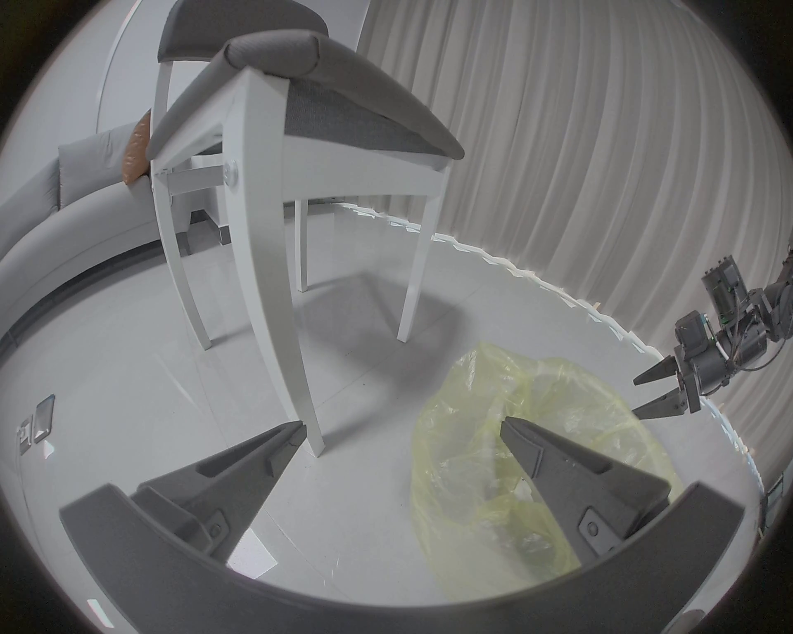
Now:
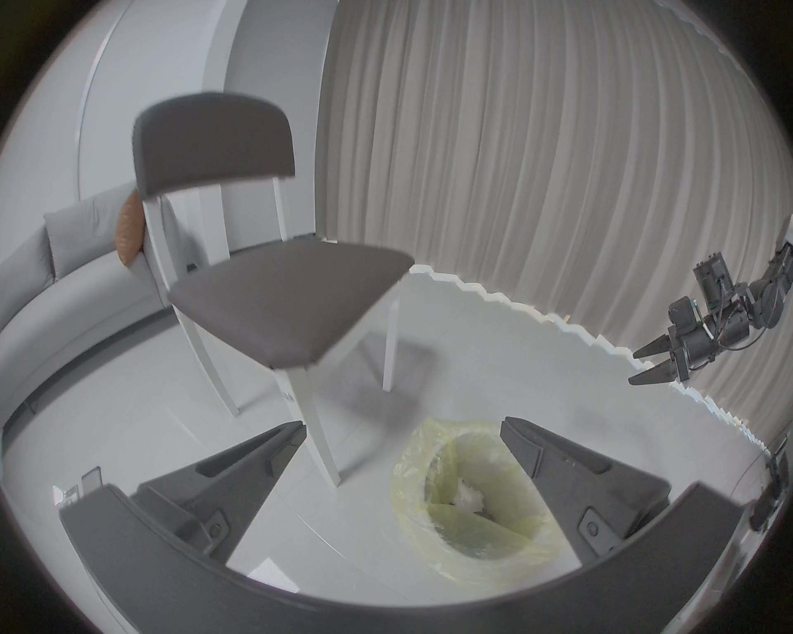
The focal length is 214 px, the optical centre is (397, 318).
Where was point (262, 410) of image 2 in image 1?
[240, 344]
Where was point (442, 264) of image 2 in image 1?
[468, 235]
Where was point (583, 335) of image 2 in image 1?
[614, 327]
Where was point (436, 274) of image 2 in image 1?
[460, 244]
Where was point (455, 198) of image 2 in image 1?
[491, 164]
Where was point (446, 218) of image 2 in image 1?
[479, 183]
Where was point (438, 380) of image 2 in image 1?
[464, 339]
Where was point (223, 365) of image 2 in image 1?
[209, 295]
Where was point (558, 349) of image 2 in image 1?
[590, 335]
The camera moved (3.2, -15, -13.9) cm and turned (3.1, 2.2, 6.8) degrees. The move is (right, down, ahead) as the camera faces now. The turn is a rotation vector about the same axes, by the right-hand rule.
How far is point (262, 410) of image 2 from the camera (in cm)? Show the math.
Same point in image 1: (240, 344)
Lens distortion: too large to triangulate
Estimated depth ≈ 55.6 cm
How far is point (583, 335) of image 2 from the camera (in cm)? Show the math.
Same point in image 1: (614, 327)
Lens distortion: too large to triangulate
Estimated depth ≈ 110.0 cm
